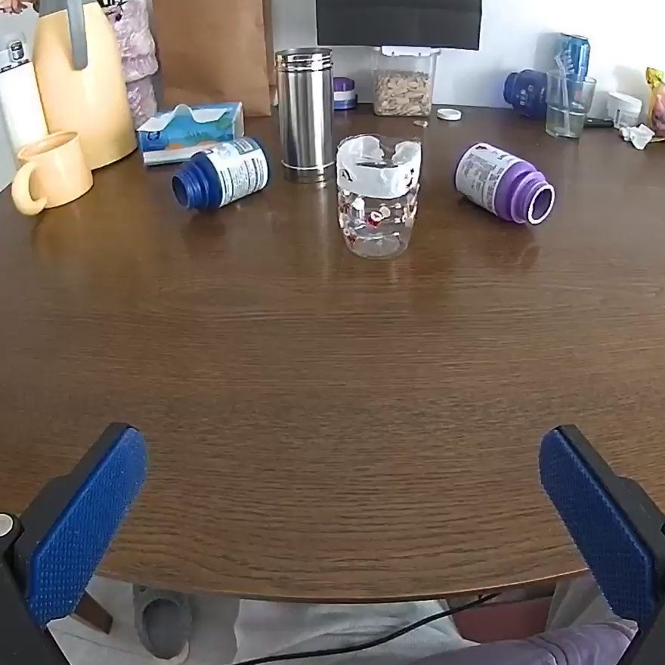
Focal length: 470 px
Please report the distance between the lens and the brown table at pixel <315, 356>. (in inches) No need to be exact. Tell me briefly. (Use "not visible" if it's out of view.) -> It's roughly 12 in from the lens.
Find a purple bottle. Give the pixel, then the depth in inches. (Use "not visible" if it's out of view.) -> <504, 182>, 16 in
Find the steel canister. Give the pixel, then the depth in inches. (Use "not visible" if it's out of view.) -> <305, 114>, 18 in
